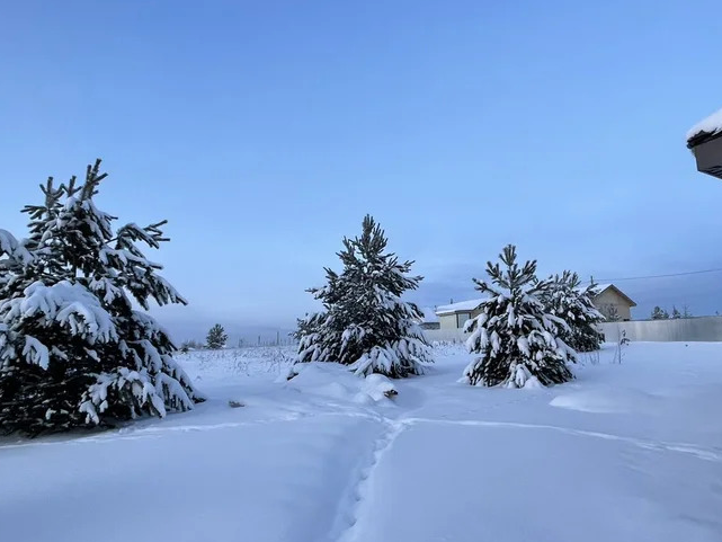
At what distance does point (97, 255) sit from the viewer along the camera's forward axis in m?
7.36

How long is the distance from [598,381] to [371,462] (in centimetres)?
648

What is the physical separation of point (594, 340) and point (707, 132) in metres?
13.8

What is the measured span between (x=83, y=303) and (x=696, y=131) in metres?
6.82

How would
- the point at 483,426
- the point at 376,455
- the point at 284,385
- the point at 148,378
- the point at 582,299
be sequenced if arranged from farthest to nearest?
the point at 582,299, the point at 284,385, the point at 148,378, the point at 483,426, the point at 376,455

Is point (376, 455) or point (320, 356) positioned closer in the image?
point (376, 455)

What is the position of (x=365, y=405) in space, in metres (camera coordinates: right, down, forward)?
(0.11, 2.17, 7.57)

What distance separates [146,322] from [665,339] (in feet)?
86.6

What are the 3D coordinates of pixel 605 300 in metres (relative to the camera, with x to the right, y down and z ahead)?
(22.12, 2.73, 40.83)

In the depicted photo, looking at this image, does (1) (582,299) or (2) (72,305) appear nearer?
(2) (72,305)

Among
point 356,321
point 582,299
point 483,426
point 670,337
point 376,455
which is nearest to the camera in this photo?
point 376,455

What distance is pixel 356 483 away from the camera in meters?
3.88

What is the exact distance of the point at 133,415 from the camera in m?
6.48

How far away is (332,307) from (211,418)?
660 centimetres

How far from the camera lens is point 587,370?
11.2 meters

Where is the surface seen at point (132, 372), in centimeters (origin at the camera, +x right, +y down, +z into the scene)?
(-298, 137, 654)

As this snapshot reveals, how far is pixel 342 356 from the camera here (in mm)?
12411

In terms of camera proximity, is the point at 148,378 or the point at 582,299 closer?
the point at 148,378

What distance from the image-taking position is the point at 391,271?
13.0 meters

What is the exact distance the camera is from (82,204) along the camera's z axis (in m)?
7.27

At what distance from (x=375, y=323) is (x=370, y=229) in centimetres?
261

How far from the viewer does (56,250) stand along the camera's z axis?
7.31 meters

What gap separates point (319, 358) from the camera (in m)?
12.8
